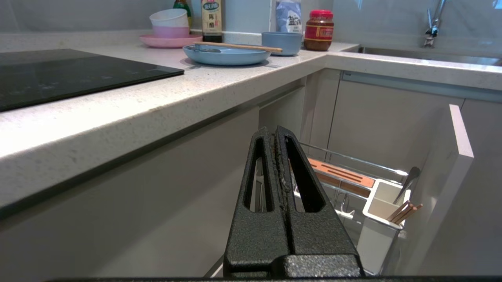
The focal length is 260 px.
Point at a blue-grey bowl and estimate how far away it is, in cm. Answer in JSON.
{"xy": [286, 40], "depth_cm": 65.4}
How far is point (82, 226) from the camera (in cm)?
28.2
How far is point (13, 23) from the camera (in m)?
0.606
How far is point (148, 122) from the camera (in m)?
0.288
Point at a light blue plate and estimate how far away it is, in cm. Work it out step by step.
Location: (232, 57)
Opposite edges: (184, 52), (264, 60)
Apparent size = √((264 - 184)² + (60 - 52)²) = 80 px
Actual size ≈ 16.3 cm
Depth = focal length × actual size / apparent size = 260 × 16.3 / 80 = 53.0 cm
